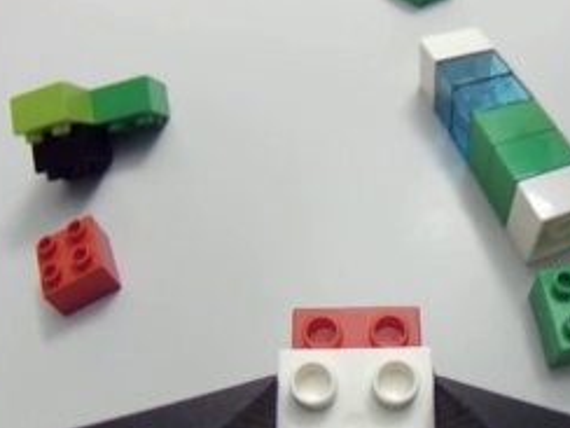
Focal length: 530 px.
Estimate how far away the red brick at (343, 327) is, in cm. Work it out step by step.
True span ≈ 3.0 cm
Edges: (293, 327), (419, 327)
Span in the image = 419 - 293 = 126 px
Depth = focal length * true span / span in the image = 530 * 3.0 / 126 = 12.6 cm
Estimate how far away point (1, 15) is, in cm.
39.0
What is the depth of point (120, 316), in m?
0.210
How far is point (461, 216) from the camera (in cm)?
22.2
